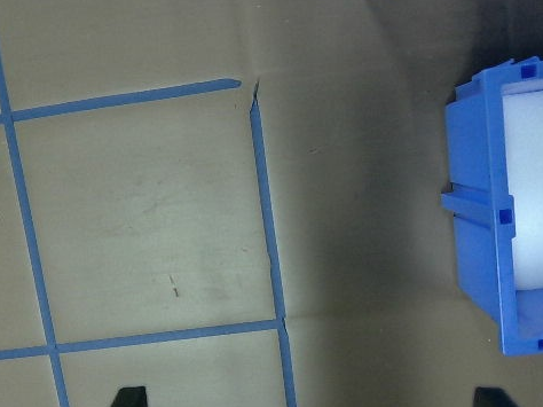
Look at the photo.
Is pixel column 14, row 292 in excess of 40 centimetres from the lens?
[A] No
[B] Yes
B
the depth at pixel column 155, row 369?
[A] 54 centimetres
[B] 26 centimetres
[C] 37 centimetres
A
Report the depth value at pixel column 244, row 165.
[A] 26 centimetres
[B] 73 centimetres
[C] 36 centimetres
[D] 51 centimetres
D
Distance of pixel column 345, row 224 from camera < 20 centimetres?
[A] No
[B] Yes
A
What distance is there between pixel column 315, row 305 and pixel column 155, row 369?
[A] 18 centimetres
[B] 5 centimetres
[C] 10 centimetres
[D] 33 centimetres
A
What's the straight distance from pixel column 289, row 49 over to pixel column 14, row 292?
[A] 140 centimetres
[B] 72 centimetres
[C] 273 centimetres
[D] 37 centimetres
D
Camera-to-pixel column 289, row 49 range?
[A] 50 centimetres
[B] 24 centimetres
A
